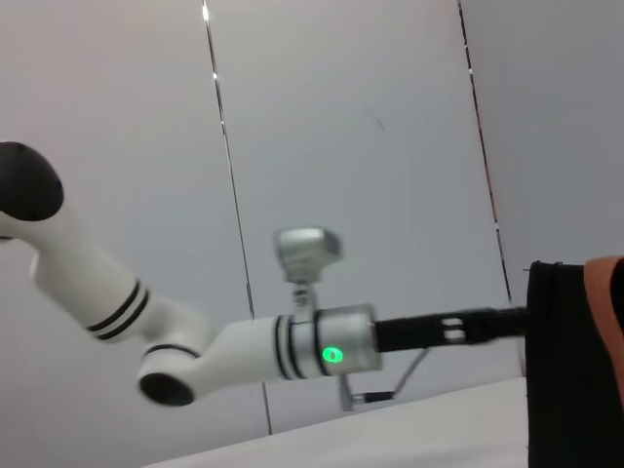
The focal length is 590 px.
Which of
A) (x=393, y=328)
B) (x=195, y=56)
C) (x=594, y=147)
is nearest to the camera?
(x=393, y=328)

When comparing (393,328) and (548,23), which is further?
(548,23)

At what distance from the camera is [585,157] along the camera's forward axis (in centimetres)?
74.4

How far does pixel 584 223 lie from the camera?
0.760 meters

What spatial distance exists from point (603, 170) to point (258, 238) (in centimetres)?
45.9

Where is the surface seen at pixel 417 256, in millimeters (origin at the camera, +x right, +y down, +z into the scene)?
(151, 33, 900)

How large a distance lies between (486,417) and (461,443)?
0.295 feet

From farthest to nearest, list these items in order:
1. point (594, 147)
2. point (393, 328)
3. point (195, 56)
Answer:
point (195, 56) > point (594, 147) > point (393, 328)

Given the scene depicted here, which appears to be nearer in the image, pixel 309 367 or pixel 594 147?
pixel 309 367

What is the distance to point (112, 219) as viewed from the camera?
2.690 feet

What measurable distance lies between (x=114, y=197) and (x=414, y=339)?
1.661ft

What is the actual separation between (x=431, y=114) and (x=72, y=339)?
61.4cm

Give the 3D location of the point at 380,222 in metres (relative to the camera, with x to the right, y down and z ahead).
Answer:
(0.094, -0.019, 0.890)

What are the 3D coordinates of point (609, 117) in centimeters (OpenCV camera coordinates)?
(34.2, -13.8, 70.0)

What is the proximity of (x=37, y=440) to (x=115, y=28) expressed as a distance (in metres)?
0.571

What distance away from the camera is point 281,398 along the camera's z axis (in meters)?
0.862

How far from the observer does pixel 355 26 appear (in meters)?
0.896

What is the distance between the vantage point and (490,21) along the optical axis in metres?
0.868

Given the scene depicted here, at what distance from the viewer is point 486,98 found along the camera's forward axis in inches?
35.57

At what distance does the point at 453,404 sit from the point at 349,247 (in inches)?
10.58

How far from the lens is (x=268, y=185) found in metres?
0.861

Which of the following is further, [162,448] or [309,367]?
[162,448]

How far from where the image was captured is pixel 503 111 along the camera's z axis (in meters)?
0.870
